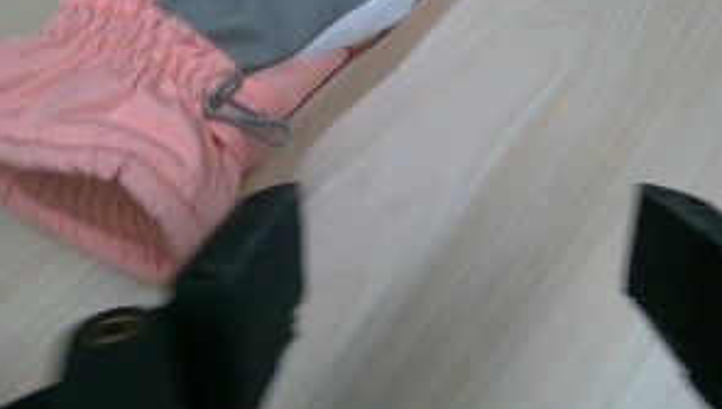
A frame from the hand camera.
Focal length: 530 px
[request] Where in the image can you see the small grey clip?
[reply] (243, 113)
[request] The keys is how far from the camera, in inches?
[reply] Keys not visible.
